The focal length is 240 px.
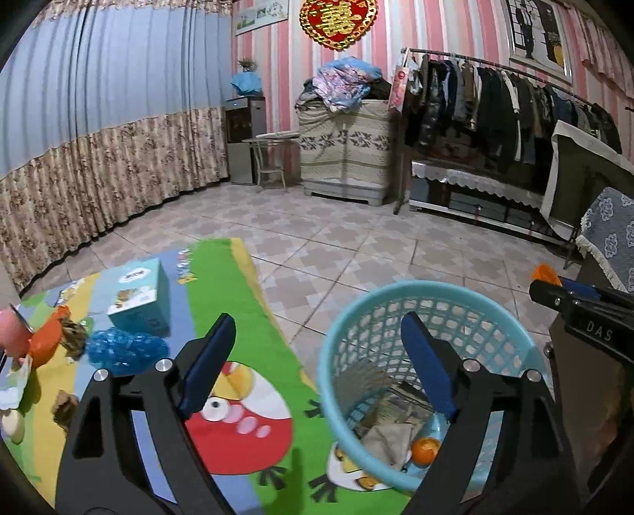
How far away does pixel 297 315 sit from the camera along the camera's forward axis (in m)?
0.931

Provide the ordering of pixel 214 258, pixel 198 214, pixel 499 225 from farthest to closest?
1. pixel 198 214
2. pixel 499 225
3. pixel 214 258

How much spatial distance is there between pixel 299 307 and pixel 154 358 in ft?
2.582

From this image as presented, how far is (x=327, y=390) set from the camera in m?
0.171

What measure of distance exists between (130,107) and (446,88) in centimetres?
266.5

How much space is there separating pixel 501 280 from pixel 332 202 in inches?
56.21

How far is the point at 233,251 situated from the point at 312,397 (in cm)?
30.6

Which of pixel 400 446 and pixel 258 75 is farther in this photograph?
pixel 258 75

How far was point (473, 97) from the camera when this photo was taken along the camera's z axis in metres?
1.129

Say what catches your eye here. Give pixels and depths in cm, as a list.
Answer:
- blue crumpled bag (123, 351): 16.6 cm
- light blue plastic basket (396, 301): 28.9 cm
- beige crumpled mask (384, 440): 26.7 cm
- clothes rack (495, 103): 108.8 cm
- teal box (139, 293): 22.9 cm
- colourful mat (222, 293): 30.6 cm

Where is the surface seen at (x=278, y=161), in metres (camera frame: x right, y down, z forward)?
(-0.401, -0.954, 2.432)

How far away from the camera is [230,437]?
5.74 inches

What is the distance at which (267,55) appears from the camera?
2075 mm

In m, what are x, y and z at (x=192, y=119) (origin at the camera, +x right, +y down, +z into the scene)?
(-1.357, -1.451, 2.140)

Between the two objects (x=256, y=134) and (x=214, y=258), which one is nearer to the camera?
(x=214, y=258)

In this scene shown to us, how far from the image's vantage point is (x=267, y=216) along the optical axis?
1801 millimetres

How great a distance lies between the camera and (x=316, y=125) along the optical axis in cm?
182.4

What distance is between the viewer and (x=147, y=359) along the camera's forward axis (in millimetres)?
188
